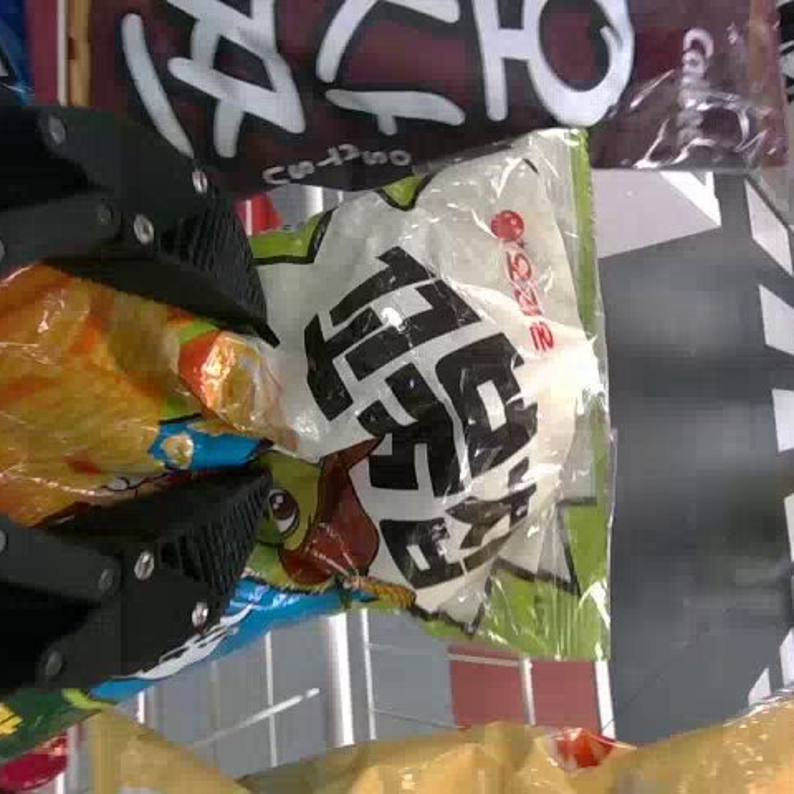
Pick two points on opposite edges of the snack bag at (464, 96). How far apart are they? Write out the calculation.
Actual span ≈ 22.5 cm
Edge pixels: (70, 96), (783, 96)
Apparent span = 783 − 70 = 713 px
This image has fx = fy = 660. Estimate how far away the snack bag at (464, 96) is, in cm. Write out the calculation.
Distance from the camera = focal length × actual span ÷ apparent span = 660 × 22.5 ÷ 713 = 20.8 cm
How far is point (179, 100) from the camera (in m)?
0.195
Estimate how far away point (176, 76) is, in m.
0.192
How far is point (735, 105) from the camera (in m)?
0.200
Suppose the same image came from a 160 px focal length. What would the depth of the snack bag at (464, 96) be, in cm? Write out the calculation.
Distance from the camera = focal length × actual span ÷ apparent span = 160 × 22.5 ÷ 713 = 5.0 cm
